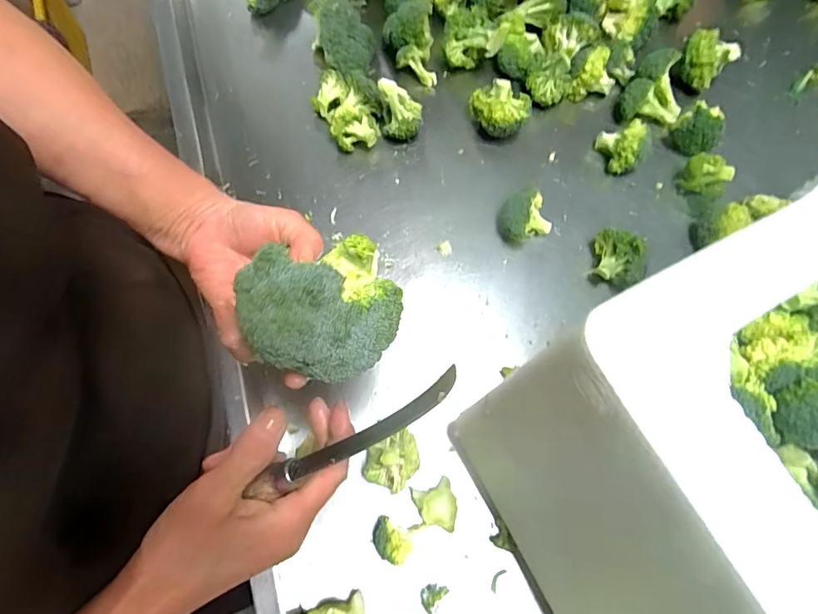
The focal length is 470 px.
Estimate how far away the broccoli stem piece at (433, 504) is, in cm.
39.7
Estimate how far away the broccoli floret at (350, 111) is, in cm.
50.3
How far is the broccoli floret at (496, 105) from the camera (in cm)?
50.1
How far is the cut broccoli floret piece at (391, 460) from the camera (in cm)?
38.8
